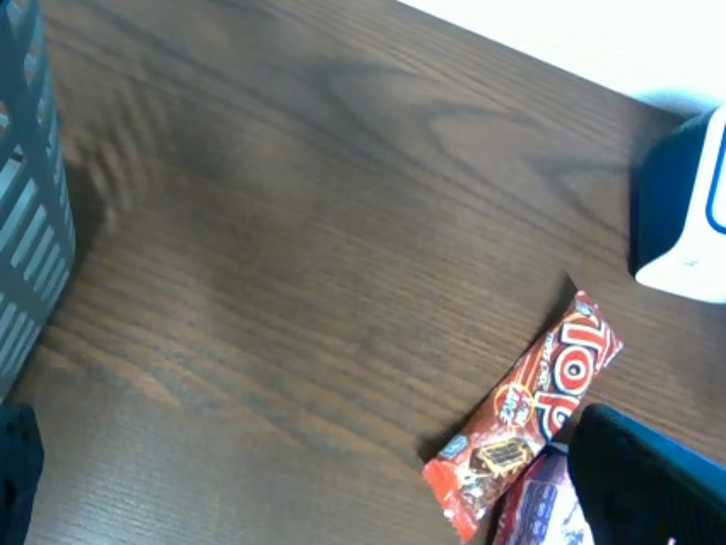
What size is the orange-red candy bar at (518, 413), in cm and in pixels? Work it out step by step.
Real size ≈ 16.3 cm
Endpoints: (443, 508), (599, 315)
Apparent size = √((599 - 443)² + (508 - 315)²) = 248 px
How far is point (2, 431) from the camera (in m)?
0.08
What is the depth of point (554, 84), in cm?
46.0
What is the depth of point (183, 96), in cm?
38.3
